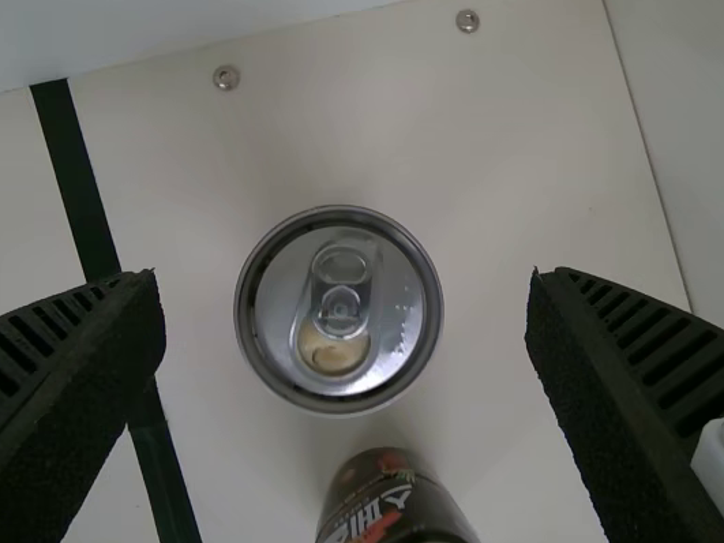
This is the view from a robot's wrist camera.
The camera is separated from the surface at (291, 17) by 281 mm.
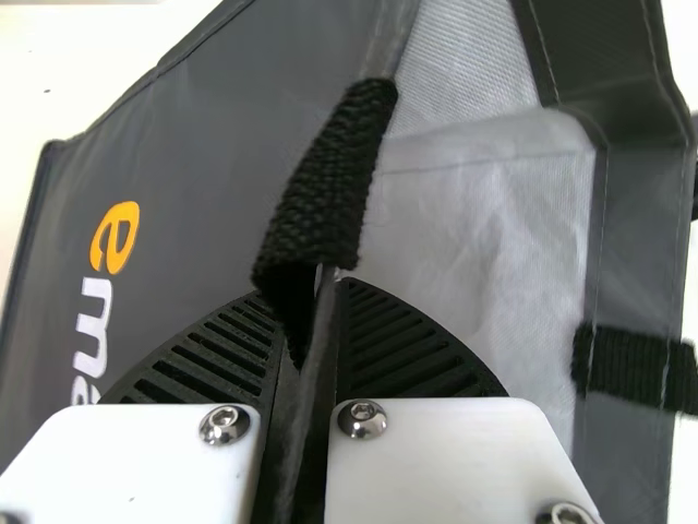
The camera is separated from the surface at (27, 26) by 532 mm.
